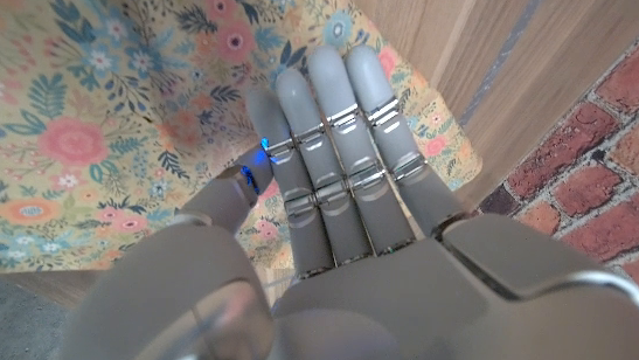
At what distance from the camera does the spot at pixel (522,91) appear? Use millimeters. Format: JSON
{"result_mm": 333}
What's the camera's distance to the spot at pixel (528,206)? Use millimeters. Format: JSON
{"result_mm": 523}
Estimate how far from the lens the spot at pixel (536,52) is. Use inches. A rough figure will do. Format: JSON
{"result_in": 11}
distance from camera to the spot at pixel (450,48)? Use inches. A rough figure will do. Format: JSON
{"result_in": 9}
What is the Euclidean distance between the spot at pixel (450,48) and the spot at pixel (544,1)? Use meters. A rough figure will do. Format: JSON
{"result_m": 0.10}
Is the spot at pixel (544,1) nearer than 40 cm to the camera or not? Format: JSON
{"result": true}
